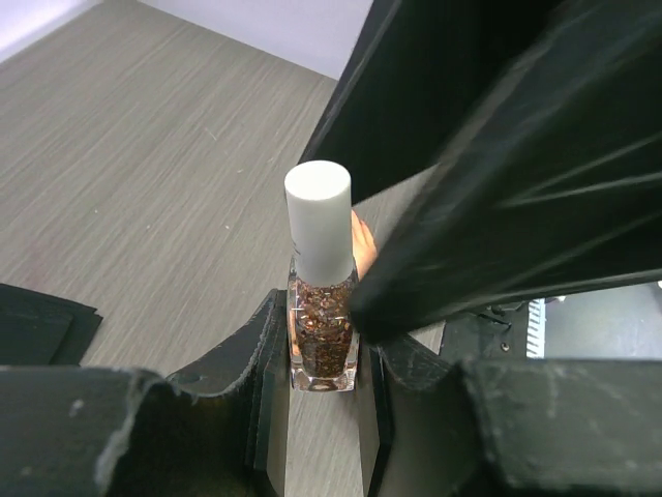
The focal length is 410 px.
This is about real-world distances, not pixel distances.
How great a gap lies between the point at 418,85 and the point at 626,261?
0.201 ft

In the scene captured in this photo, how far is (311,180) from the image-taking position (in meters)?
0.093

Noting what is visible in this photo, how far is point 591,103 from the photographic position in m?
0.058

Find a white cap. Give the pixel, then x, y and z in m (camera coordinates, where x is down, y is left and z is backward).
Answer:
(319, 217), at (-0.007, 0.003, -0.093)

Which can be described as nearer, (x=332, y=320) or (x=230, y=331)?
(x=332, y=320)

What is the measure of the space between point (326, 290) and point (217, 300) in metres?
0.362

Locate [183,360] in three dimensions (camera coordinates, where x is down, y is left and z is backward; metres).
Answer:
(0.110, 0.148, -0.403)

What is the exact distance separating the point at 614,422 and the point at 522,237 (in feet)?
0.156

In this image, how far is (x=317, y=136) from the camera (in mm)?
103

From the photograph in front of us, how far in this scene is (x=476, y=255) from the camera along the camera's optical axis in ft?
0.237

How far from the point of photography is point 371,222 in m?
0.551

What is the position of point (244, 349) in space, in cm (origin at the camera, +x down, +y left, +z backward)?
(2.2, 2.0, -9.1)

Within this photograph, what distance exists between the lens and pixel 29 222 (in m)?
0.450

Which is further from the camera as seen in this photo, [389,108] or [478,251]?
[389,108]

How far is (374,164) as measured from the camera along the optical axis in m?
0.111

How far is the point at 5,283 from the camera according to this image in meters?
0.408

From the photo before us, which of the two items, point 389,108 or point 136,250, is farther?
point 136,250

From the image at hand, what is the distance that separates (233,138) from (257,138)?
0.034m
